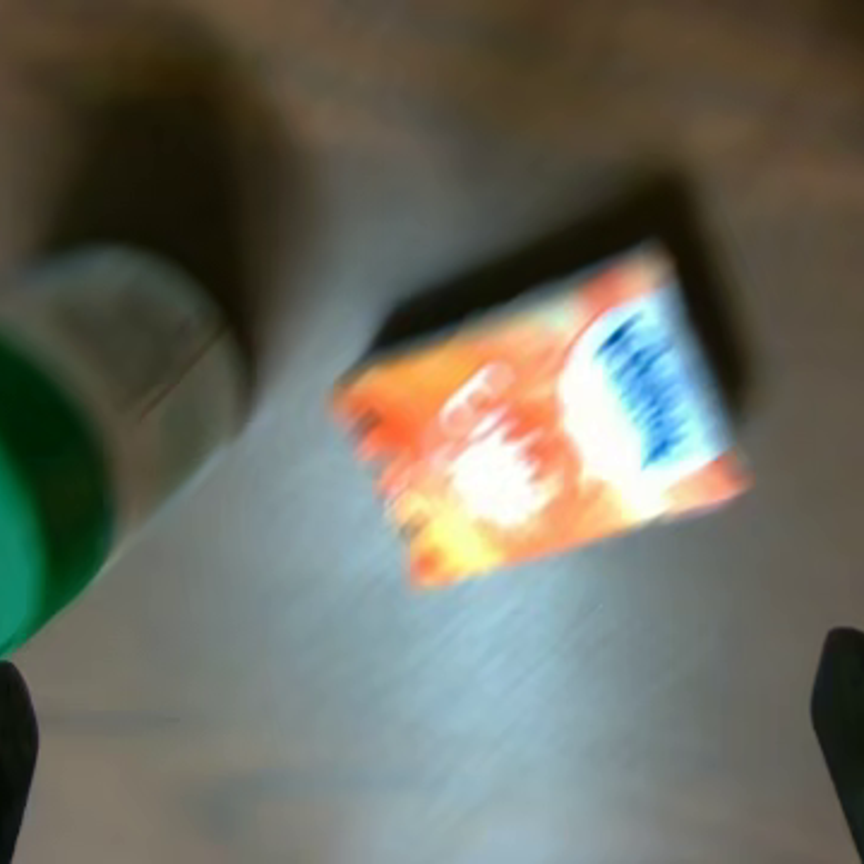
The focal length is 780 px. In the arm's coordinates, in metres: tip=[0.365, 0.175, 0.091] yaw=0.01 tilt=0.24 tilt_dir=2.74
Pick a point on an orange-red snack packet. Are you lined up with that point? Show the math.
Orange-red snack packet: pixel (541, 428)
Where the gripper would land: (483, 477)
Offset right in the picture ≈ 0.012 m
Offset up in the picture ≈ 0.012 m
Picture right, in the arm's axes = (cos(yaw), sin(yaw)) = (cos(0.01), sin(0.01)) = (1.000, 0.010)
Picture up, in the arm's axes = (-sin(yaw), cos(yaw)) = (-0.010, 1.000)
Move = offset right × picture right + offset up × picture up = 0.012 × (1.000, 0.010) + 0.012 × (-0.010, 1.000) = (0.012, 0.012) m
Goal = tip + move = (0.365, 0.175) + (0.012, 0.012) = (0.377, 0.187) m
Distance to move = √(0.012² + 0.012²) = 0.017 m
Lined up (within 0.02 m)? 0.017 < 0.02, so yes
